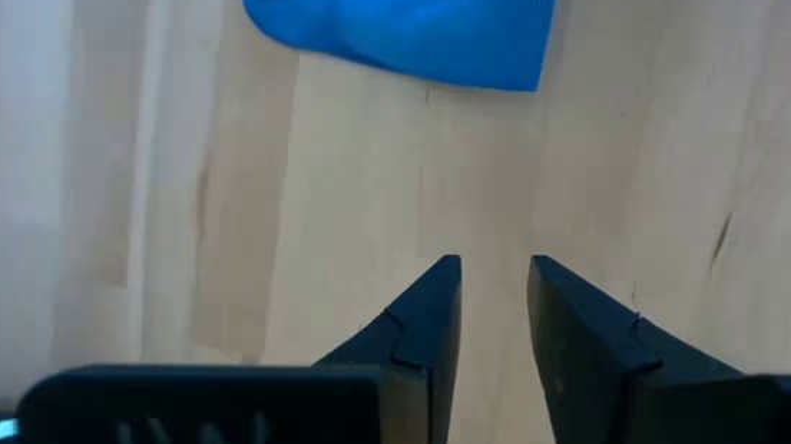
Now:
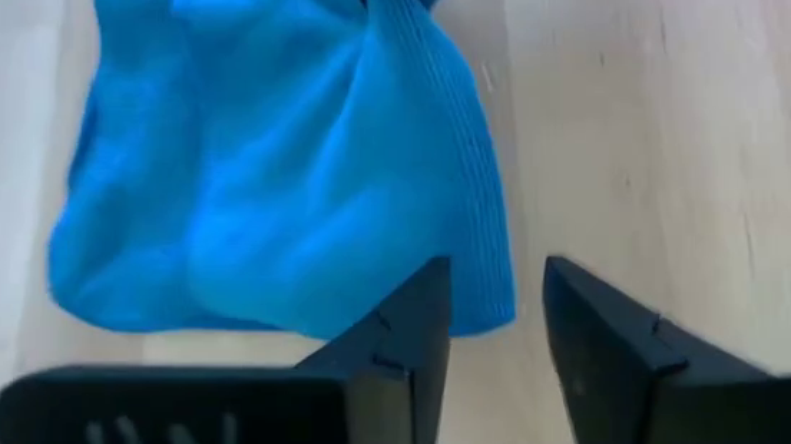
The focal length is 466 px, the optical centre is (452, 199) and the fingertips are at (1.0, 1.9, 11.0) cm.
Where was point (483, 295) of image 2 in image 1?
[522, 70]
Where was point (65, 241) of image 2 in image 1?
out of view
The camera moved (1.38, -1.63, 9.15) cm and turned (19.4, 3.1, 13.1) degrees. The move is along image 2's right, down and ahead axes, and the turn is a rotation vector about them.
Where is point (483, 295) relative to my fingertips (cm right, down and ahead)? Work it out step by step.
Match in image 1: (522, 70)
Lens distortion: small
Corrected for the turn = (522, 70) rotated by (-19.4, -3.1, -13.1) degrees = (482, 221)
Parallax in y = 221 - 295 = -74 px
Pixels from centre = 221 - 199 = 22 px
Depth = (focal length · move down - pixels from centre · move ahead) / parallax = (466 · (-1.63) - 22 · 9.15) / (-74) = (-759.58 - 201.3) / (-74) = -960.88 / (-74) = 13.0 cm
Right of the camera = (x - centre x) · depth / focal length = (483 - 452) · 13.0 / 466 = 0.9 cm
Down from the camera = (y - centre y) · depth / focal length = (295 - 199) · 13.0 / 466 = 2.7 cm
Offset = (right, down, depth) - fingertips = (0.9, 2.7, 13.0) - (1.0, 1.9, 11.0) = (-0.1, 0.8, 2.0) cm
Would the fingertips close on that exact spot? no
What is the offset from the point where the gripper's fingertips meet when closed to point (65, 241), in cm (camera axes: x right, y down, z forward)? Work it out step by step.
Match in image 1: out of view, so can't triangulate
Depth ≈ 17.0 cm
Right of the camera ≈ -14.4 cm
Down from the camera ≈ 1.5 cm
Offset = (right, down, depth) - fingertips = (-14.4, 1.5, 17.0) - (1.0, 1.9, 11.0) = (-15.4, -0.4, 6.0) cm
Would the fingertips close on that exact spot? no
